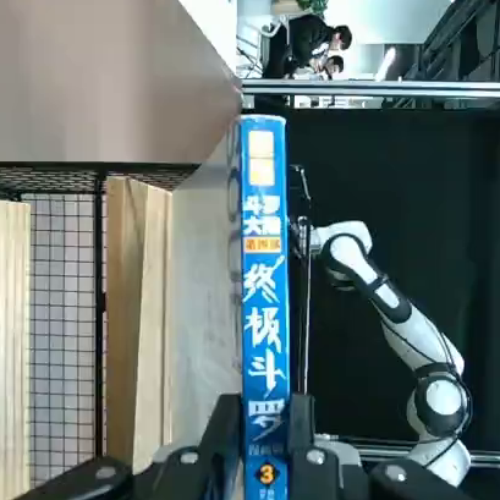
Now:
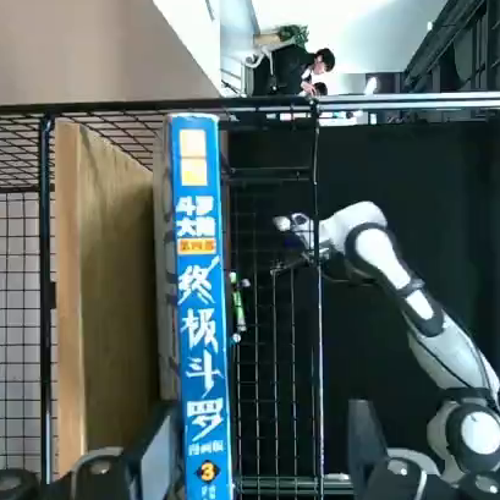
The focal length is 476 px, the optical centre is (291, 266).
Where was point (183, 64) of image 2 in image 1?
[201, 50]
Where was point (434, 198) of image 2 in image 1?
[438, 185]
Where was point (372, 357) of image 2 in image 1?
[368, 334]
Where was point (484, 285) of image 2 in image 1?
[481, 271]
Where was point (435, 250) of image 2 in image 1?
[436, 235]
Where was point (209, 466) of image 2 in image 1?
moved
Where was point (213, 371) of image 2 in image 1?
moved
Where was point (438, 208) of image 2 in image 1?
[441, 195]
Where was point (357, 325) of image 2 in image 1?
[356, 304]
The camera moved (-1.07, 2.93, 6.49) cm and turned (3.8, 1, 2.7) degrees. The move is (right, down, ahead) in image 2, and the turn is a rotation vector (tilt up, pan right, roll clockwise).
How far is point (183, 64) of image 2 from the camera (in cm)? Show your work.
In image 1: (201, 50)
Lens distortion: small
With the camera's turn undone = (201, 50) rotated by (-3.8, -1, -2.7) degrees = (186, 91)
Disparity in y = 91 − 64 = 27 px
Pixels from centre = 91 − 266 = -175 px
Depth = (focal length × move down − pixels from centre × move ahead) / disparity = (476 × 2.93 − (-175) × 6.49) / 27 = (1394.68 − (-1135.75)) / 27 = 2530.43 / 27 = 93.7 cm
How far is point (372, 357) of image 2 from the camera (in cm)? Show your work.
In image 1: (368, 334)
Lens distortion: small
With the camera's turn undone = (368, 334) rotated by (-3.8, -1, -2.7) degrees = (364, 363)
Disparity in x = 364 − 372 = -8 px, too small to triangulate
Estimated depth ≈ 137.8 cm
